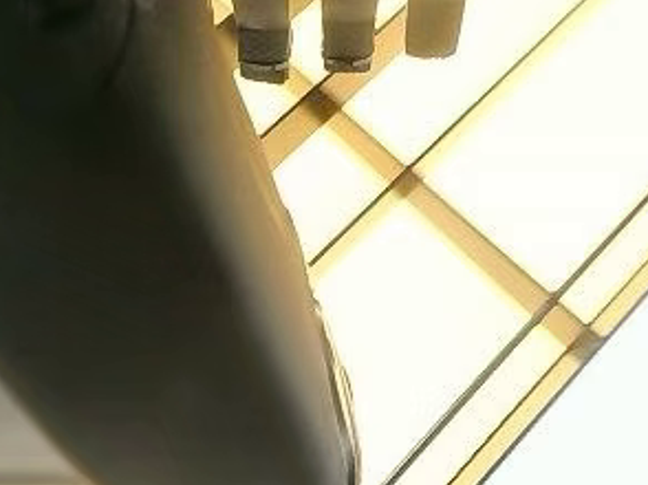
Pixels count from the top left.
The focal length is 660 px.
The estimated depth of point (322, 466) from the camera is 9.4 cm.
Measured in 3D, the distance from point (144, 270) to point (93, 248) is 0.5 cm.
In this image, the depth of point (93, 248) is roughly 6.0 cm.
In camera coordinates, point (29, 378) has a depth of 7.1 cm.
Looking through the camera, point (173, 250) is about 6.3 cm away.
